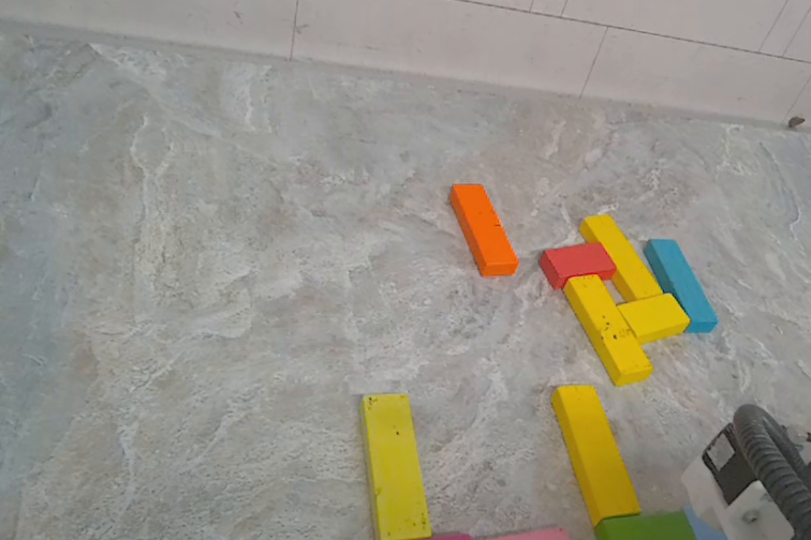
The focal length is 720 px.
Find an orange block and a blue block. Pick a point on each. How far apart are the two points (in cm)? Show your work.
Orange block: pixel (491, 249), depth ~ 55.9 cm
Blue block: pixel (663, 254), depth ~ 62.0 cm
Offset in the image plane ~ 14.7 cm
Depth offset = 62.0 - 55.9 = 6.1 cm
Straight-line distance = sqrt(offset in the image plane**2 + depth offset**2) = sqrt(14.7**2 + 6.1**2) = 15.9 cm
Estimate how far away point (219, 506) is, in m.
0.376
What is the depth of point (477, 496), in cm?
42.7
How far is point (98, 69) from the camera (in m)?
0.575
